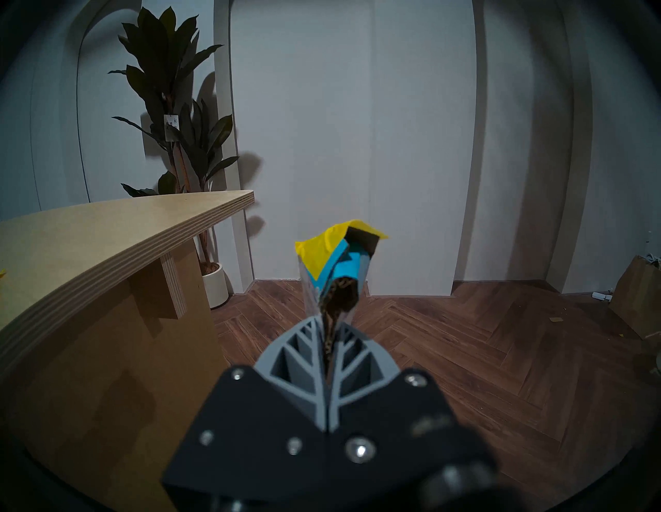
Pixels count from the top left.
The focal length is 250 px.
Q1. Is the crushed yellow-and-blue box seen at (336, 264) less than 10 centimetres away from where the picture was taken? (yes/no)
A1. Yes

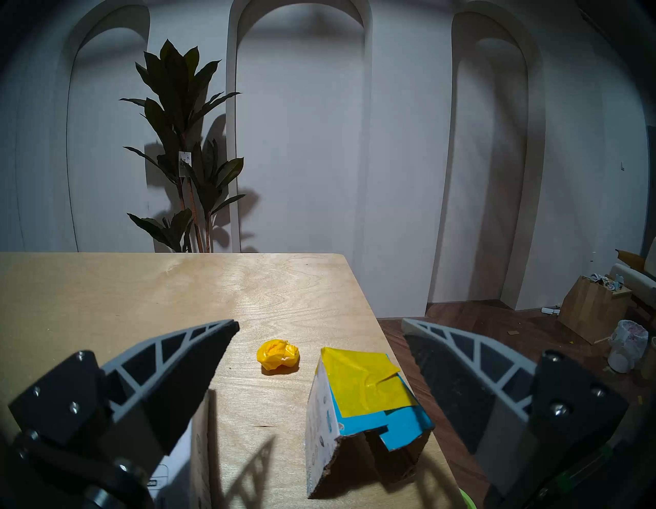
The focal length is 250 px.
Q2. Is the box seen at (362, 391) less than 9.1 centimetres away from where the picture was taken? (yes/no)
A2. No

